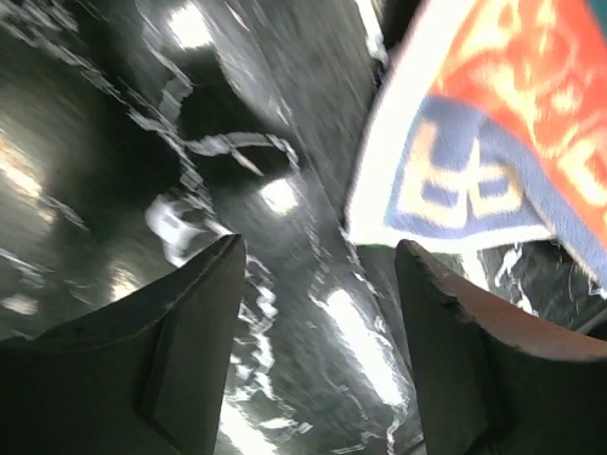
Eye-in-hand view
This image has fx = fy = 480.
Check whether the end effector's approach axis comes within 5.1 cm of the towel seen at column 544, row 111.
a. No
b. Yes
a
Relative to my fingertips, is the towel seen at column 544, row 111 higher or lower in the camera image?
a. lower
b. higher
b
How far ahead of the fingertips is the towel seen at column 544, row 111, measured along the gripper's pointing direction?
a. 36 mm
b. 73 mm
b
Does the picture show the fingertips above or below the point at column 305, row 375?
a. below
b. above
b
